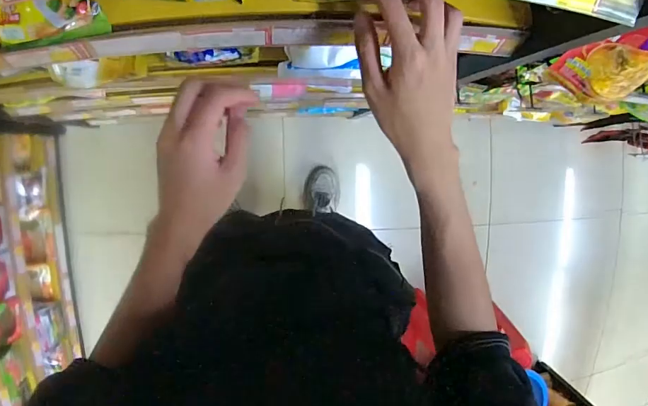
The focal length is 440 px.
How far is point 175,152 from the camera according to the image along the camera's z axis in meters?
0.341

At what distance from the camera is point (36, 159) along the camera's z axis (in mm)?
1188

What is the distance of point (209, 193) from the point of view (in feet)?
1.151

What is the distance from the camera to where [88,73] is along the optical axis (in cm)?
50.7

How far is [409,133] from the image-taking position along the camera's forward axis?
362mm

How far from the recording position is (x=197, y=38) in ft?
1.298

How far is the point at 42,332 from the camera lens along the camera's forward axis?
1.157 metres

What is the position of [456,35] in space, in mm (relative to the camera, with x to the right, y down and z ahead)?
(120, -138, 343)

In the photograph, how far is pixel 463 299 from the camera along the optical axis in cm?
41.2

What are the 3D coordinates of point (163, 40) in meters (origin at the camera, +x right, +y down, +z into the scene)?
(-0.153, -0.163, 0.389)

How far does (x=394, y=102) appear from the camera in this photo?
1.153 ft

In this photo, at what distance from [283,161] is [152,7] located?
3.640ft

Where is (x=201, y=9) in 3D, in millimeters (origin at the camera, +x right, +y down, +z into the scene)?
(-109, -186, 373)
